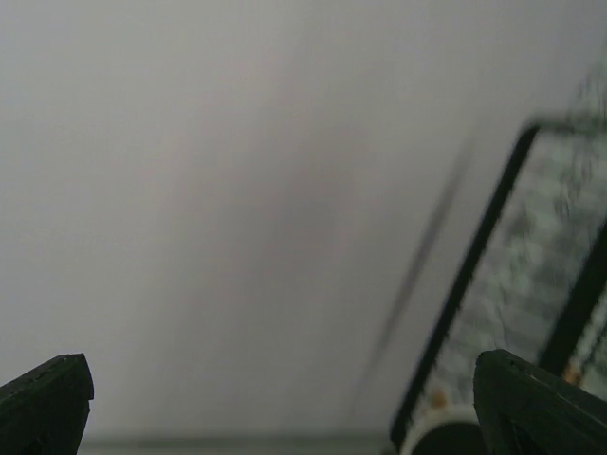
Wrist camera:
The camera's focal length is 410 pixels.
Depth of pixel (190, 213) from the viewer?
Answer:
about 36.8 cm
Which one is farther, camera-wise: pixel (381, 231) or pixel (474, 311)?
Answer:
pixel (474, 311)
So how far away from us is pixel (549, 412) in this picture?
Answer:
about 7.1 cm
